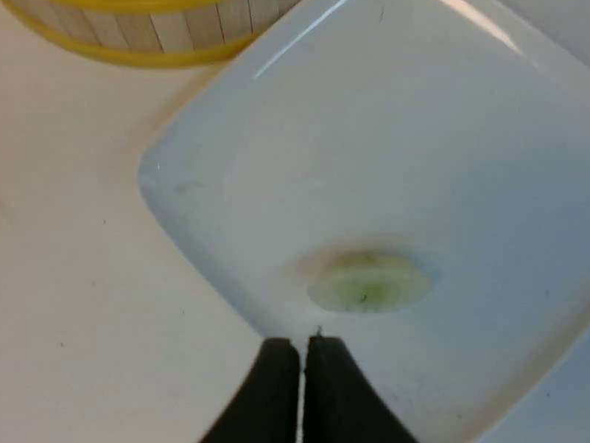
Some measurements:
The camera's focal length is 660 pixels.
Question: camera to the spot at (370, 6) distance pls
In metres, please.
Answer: 0.405 m.

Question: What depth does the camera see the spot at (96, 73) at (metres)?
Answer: 0.395 m.

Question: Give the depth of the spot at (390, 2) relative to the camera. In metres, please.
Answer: 0.406 m.

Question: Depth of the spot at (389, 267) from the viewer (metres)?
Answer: 0.336 m.

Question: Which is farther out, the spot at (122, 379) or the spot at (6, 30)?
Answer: The spot at (6, 30).

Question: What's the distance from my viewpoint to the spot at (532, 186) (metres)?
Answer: 0.373 m.

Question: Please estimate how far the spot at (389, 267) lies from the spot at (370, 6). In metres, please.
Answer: 0.169 m.

